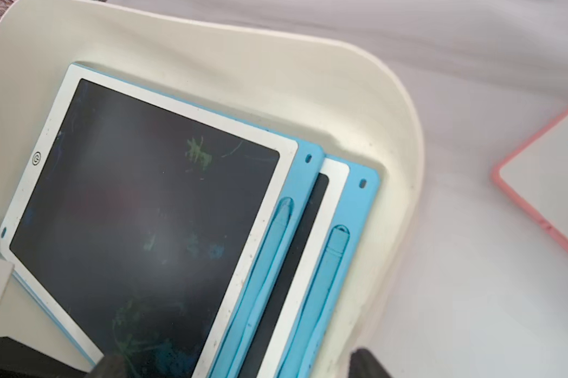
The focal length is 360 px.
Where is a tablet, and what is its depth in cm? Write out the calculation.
Pixel: (144, 207)
Edges: (90, 360), (196, 106)
Apparent size = sqrt((196 - 90)^2 + (360 - 106)^2) = 275 px
True size: about 16.9 cm
Distance from the camera = focal length * true size / apparent size = 360 * 16.9 / 275 = 22.1 cm
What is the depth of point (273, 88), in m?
0.185
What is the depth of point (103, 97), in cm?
27.4
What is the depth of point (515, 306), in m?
0.154
